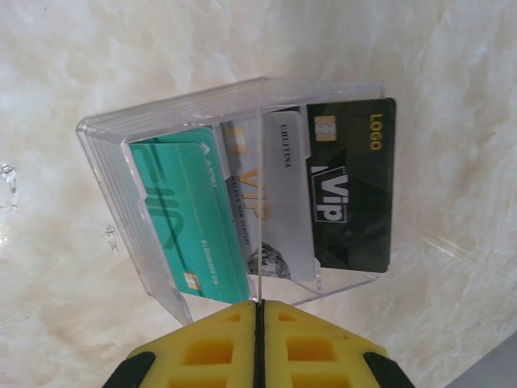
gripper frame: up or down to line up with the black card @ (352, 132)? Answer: up
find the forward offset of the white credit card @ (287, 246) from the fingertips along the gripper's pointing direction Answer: roughly 5.8 cm
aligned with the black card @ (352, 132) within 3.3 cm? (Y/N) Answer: N
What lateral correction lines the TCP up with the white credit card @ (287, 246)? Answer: right: 1.4 cm
